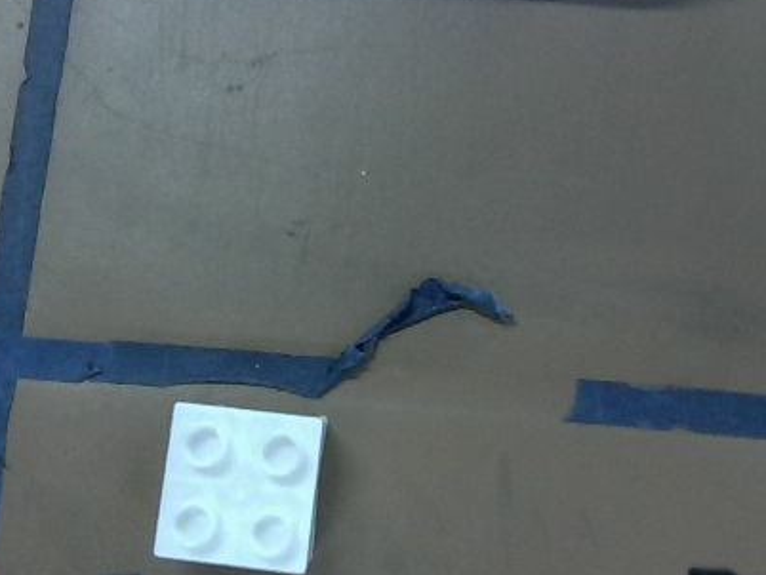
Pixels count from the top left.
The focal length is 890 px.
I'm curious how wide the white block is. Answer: About 3.1 cm, judging by the image.
